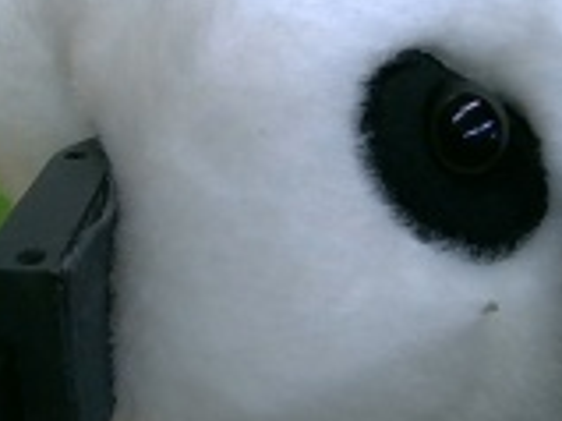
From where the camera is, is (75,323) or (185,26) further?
(185,26)

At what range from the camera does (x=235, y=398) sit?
0.083 m

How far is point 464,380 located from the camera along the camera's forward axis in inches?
3.47

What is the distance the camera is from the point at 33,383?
2.94 inches

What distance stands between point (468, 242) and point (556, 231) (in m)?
0.011

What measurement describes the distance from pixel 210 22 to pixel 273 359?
42 millimetres

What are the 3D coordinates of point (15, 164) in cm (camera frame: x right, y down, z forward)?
(-3.8, -0.7, 10.9)

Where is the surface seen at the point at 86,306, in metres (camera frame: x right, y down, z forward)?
(-0.020, 0.010, 0.078)

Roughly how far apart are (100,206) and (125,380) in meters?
0.020

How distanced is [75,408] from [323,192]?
35 millimetres

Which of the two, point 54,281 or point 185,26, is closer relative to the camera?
point 54,281

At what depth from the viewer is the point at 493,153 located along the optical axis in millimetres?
84

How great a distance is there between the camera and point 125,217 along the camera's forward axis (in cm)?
8.9

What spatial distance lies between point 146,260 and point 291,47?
1.22 inches

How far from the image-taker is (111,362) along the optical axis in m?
0.089

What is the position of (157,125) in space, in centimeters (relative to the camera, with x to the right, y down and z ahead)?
(-1.4, -1.0, 8.6)

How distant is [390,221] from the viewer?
83mm

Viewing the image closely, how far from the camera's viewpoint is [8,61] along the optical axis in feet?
0.347

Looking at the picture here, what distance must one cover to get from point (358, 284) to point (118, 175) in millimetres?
31

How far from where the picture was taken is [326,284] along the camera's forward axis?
0.284 ft
